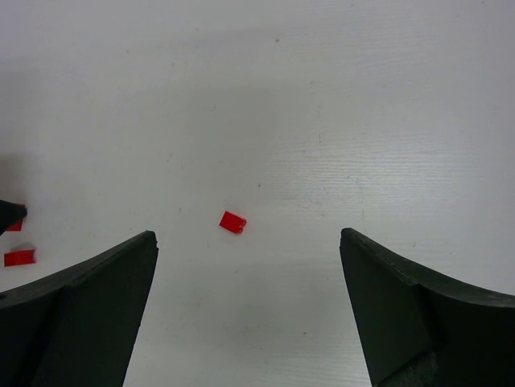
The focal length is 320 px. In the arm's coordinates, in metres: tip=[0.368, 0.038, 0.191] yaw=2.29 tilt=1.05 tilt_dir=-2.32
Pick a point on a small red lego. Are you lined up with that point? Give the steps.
Small red lego: pixel (231, 222)
Where the gripper would land if lowered straight down: (287, 243)
Gap right in the picture ≈ -0.052 m
Gap up in the picture ≈ 0.021 m
Picture right, in the arm's axes = (cos(yaw), sin(yaw)) = (cos(2.29), sin(2.29)) = (-0.659, 0.752)
Picture up, in the arm's axes = (-sin(yaw), cos(yaw)) = (-0.752, -0.659)
Move = gap right × picture right + gap up × picture up = -0.052 × (-0.659, 0.752) + 0.021 × (-0.752, -0.659) = (0.018, -0.053) m
Target = tip + move = (0.368, 0.038) + (0.018, -0.053) = (0.386, -0.015) m
Length of the move = √(0.018² + (-0.053)²) = 0.056 m
Lined up (within 0.02 m)? 0.056 ≥ 0.02, so no
